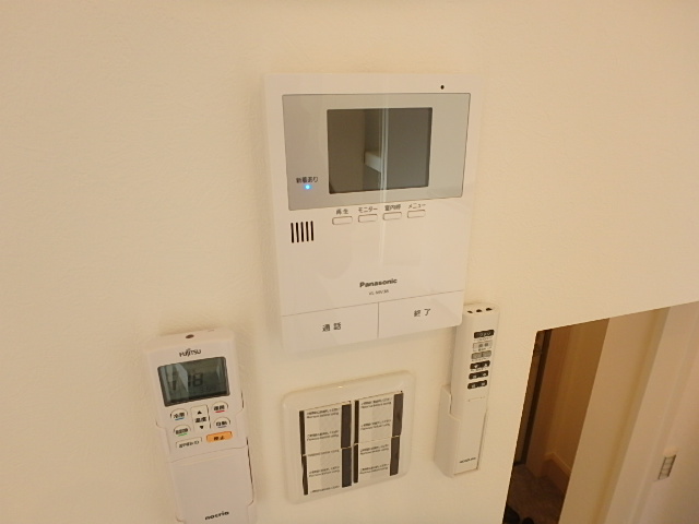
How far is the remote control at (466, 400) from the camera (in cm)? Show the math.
Edges: (476, 303), (454, 475)
True size across the view ≈ 15.7 cm
Apparent size = √((476 - 454)² + (475 - 303)²) = 173 px
Focal length ≈ 420 px
Distance from the camera = focal length × true size / apparent size = 420 × 15.7 / 173 = 38.1 cm
